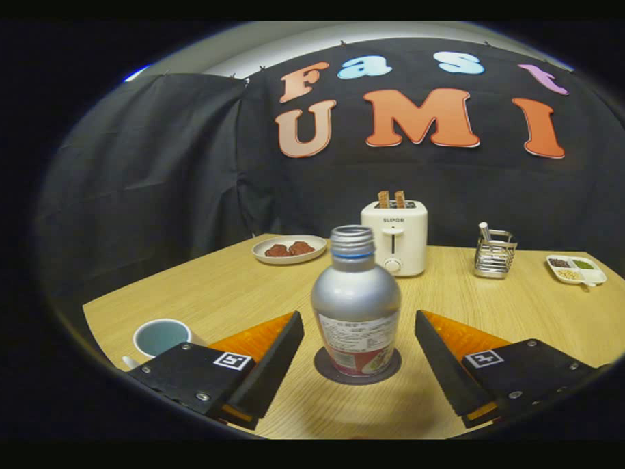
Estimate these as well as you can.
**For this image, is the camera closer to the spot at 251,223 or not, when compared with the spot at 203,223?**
no

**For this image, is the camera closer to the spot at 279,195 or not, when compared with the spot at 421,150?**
no

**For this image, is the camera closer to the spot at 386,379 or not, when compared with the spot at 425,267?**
yes

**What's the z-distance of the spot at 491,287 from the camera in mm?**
approx. 318 millimetres

